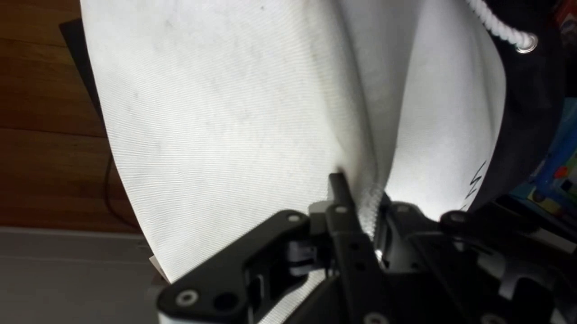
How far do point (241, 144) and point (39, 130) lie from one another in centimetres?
113.4

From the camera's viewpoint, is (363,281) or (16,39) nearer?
(363,281)

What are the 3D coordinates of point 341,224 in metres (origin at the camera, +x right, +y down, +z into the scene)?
(0.018, 0.022, 0.116)

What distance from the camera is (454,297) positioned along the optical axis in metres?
0.076

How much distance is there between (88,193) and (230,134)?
43.33 inches

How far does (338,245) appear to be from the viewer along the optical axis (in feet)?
0.323

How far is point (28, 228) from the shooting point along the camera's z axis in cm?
109.7

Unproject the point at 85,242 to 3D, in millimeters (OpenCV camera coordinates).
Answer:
(-653, 254, 1053)

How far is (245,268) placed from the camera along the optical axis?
0.311ft

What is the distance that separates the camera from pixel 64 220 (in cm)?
110.3

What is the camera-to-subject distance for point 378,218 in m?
0.137

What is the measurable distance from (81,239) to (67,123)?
375 mm

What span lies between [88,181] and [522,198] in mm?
1299

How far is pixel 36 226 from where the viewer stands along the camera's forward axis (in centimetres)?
109.8

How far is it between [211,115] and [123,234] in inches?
43.40

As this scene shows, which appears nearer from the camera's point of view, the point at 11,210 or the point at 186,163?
the point at 186,163

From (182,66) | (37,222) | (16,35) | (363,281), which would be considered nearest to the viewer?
(363,281)

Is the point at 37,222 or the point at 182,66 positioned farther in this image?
the point at 37,222

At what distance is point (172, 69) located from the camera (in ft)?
0.680

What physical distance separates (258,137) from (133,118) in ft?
0.294

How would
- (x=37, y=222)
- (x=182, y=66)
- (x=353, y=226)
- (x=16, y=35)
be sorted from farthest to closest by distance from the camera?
(x=37, y=222) > (x=16, y=35) > (x=182, y=66) > (x=353, y=226)

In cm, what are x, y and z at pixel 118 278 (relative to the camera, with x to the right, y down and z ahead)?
(-46.9, 31.3, 89.8)

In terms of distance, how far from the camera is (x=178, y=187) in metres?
0.215
